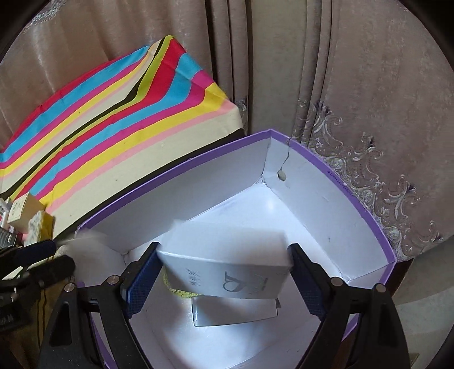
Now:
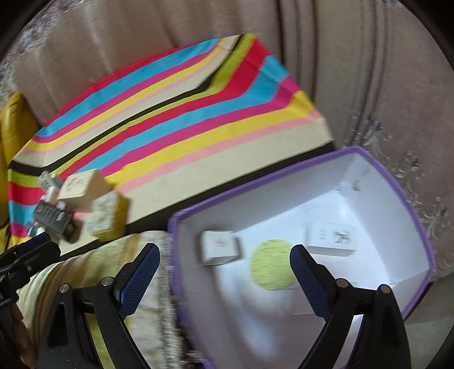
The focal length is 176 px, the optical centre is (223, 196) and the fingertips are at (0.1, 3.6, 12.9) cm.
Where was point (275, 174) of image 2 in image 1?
[165, 173]
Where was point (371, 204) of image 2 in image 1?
[301, 193]
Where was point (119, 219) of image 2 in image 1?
[43, 236]
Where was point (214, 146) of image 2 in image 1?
[119, 156]
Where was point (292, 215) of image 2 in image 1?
[209, 216]
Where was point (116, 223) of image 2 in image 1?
[39, 239]
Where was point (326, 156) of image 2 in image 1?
[228, 145]
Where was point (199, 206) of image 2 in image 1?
[94, 217]
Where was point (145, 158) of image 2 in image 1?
[70, 176]
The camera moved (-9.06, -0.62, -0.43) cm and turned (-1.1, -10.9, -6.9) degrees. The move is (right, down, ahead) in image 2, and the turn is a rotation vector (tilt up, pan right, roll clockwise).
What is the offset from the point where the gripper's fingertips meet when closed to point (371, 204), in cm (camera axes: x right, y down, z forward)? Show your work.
Same point in image 1: (301, 193)
Lens distortion: too large to triangulate
Depth by eye ~ 21.7 cm
Right of the camera ~ 24.9 cm
Down from the camera ~ 1.4 cm
Offset = (right, down, depth) - fingertips = (24.9, 1.4, 21.7) - (0.1, 3.6, 12.9) = (24.8, -2.2, 8.8) cm
Between the fingers? no
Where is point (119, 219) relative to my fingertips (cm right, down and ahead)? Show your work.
Same point in image 1: (43, 236)
Lens distortion: too large to triangulate
Depth by eye ~ 19.1 cm
Right of the camera ~ -13.1 cm
Down from the camera ~ 2.8 cm
Offset = (right, down, depth) - fingertips = (-13.1, 2.8, 19.1) - (0.1, 3.6, 12.9) = (-13.2, -0.8, 6.2) cm
Between the fingers? no
